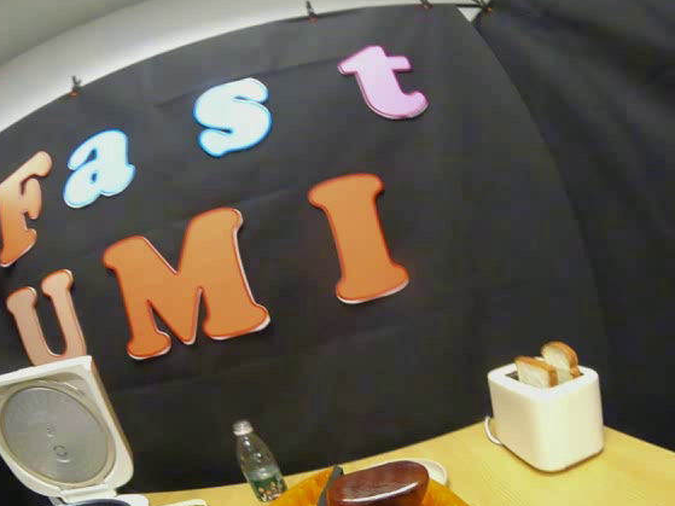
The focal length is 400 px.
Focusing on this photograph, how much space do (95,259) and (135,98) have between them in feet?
1.689

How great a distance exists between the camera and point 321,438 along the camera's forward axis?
78.6 cm

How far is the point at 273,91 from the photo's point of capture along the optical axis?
0.909m

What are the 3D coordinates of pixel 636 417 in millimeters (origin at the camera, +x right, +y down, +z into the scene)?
(739, 437, 655)

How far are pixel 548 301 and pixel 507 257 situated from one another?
163mm

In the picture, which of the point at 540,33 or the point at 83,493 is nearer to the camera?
the point at 83,493

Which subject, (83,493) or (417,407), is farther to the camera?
(417,407)

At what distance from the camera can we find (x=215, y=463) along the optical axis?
0.773m

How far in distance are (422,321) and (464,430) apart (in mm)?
290

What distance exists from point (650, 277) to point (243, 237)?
92.5 cm

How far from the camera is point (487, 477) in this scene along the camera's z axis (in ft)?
1.588

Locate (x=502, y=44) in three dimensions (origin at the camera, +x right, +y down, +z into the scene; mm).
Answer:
(502, -776, 982)

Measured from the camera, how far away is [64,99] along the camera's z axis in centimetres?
91.5

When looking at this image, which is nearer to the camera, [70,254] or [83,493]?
[83,493]

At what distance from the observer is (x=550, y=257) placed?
847 millimetres

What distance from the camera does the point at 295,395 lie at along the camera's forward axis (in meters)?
0.801

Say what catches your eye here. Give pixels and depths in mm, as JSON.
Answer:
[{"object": "toaster", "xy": [546, 414], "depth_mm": 421}, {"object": "spoon", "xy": [376, 499], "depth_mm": 85}]

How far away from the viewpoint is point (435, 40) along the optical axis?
0.954m
